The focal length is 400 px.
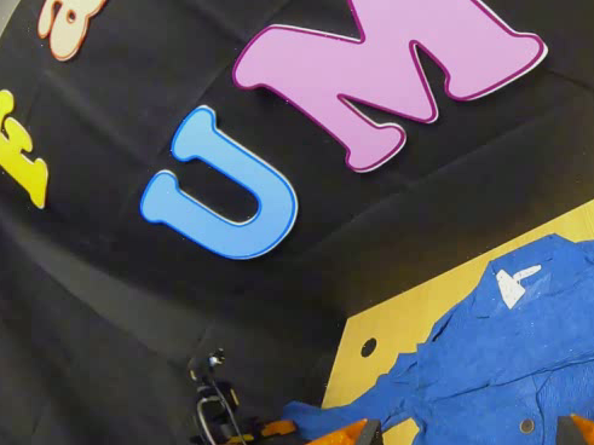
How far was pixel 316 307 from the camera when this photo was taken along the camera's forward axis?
0.93 meters

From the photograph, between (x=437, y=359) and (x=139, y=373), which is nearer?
(x=437, y=359)

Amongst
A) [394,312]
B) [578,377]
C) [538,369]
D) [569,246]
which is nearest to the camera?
[578,377]

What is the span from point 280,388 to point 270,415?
0.405ft

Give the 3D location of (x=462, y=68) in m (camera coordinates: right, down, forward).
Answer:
(0.193, -0.232, 0.432)

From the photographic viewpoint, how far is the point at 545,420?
13.48 inches

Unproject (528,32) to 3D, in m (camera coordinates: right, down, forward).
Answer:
(0.253, -0.282, 0.365)

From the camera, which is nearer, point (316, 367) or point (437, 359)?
point (437, 359)

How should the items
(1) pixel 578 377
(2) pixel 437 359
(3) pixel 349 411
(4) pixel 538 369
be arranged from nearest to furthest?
(1) pixel 578 377, (4) pixel 538 369, (2) pixel 437 359, (3) pixel 349 411

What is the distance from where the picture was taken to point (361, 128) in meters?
0.55

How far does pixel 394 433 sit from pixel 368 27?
2.338 ft

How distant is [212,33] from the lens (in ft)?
1.68

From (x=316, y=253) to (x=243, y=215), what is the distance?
17.0 centimetres

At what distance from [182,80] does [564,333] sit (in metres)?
0.72

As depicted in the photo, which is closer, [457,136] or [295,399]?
[457,136]

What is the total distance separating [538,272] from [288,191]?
1.484 ft

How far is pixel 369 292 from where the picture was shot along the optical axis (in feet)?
2.79

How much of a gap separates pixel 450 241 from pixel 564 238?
22.0 centimetres

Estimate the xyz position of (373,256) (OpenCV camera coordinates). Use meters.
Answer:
(0.151, 0.078, 0.759)

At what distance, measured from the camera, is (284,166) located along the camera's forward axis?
2.108 feet

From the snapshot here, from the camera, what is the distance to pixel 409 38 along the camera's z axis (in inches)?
16.88

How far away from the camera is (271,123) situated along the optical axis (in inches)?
23.34

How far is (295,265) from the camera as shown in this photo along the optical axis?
0.82 meters
